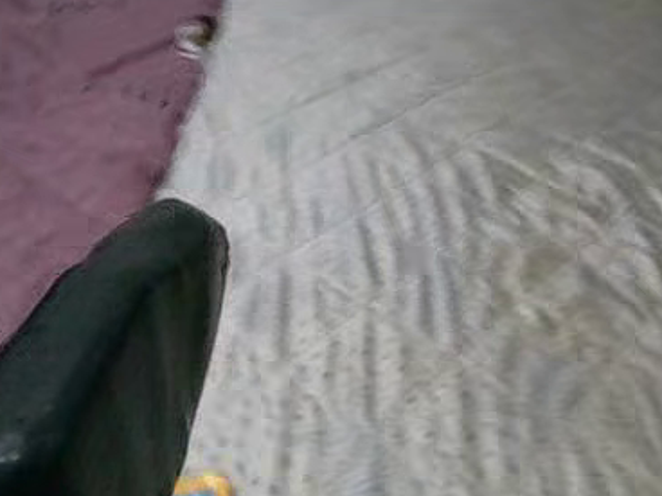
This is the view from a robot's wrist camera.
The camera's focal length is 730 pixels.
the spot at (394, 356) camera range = 58.4 cm
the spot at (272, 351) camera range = 58.4 cm
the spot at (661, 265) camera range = 68.1 cm
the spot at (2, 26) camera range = 93.6 cm
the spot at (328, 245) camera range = 68.3 cm
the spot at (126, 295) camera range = 7.2 cm
